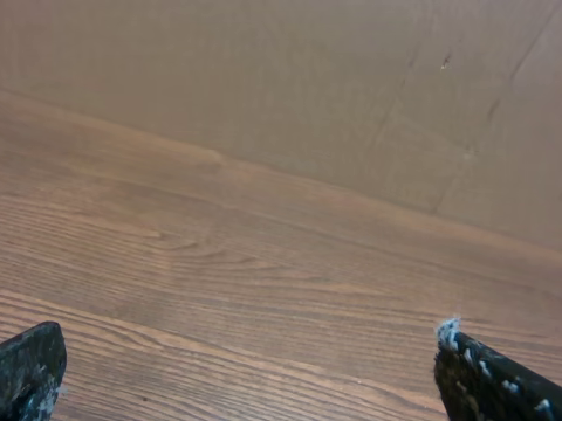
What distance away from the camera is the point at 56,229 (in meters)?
0.349

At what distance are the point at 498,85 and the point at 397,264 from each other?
31.1 cm

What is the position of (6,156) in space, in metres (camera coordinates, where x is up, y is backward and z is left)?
(0.064, -0.424, 0.323)

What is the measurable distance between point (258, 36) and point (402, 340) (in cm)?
43.3

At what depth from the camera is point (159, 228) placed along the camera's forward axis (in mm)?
399

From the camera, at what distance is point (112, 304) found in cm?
29.7

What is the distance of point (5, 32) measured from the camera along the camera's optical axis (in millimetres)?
538

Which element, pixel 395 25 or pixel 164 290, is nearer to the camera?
pixel 164 290

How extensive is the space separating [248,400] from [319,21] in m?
0.479

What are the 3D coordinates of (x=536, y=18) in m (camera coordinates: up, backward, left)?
(0.256, -0.524, -0.339)

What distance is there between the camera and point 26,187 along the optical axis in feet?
1.271

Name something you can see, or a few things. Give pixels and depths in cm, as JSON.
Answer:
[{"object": "brown cardboard wall", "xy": [350, 105], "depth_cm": 58.2}]

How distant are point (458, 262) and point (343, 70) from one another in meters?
0.314

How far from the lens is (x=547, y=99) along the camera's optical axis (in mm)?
575

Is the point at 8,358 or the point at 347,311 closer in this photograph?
the point at 8,358

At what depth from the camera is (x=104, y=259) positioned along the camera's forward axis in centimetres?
33.6

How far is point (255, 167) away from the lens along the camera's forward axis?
1.968 feet

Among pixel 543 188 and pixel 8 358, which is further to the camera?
pixel 543 188
